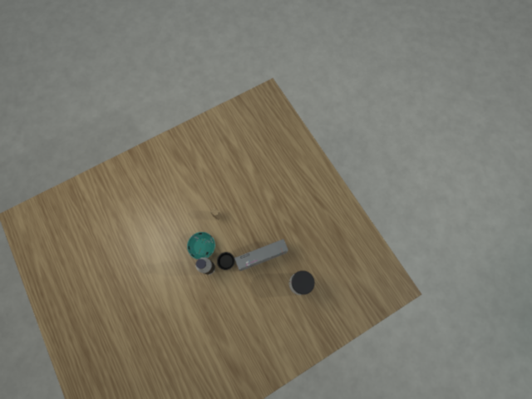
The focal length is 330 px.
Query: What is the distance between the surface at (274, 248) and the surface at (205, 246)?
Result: around 25.4 cm
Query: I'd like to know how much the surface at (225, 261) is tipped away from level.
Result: around 1 degree
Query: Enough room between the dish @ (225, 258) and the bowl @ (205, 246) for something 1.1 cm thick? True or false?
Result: true
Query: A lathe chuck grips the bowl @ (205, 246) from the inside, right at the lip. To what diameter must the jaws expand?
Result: around 9.3 cm
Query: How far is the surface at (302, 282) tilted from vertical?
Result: around 90 degrees
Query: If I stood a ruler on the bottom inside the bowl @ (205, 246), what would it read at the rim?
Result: around 2.8 cm
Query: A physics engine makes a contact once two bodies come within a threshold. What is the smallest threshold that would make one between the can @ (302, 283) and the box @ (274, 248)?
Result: around 7.6 cm
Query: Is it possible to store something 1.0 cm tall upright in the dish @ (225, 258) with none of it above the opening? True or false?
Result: true
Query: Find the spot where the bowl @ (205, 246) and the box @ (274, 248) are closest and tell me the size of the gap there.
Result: around 8.2 cm
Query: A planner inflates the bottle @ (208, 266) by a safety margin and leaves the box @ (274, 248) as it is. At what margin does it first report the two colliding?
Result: around 7.6 cm
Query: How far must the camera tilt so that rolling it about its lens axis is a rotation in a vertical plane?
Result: around 73 degrees
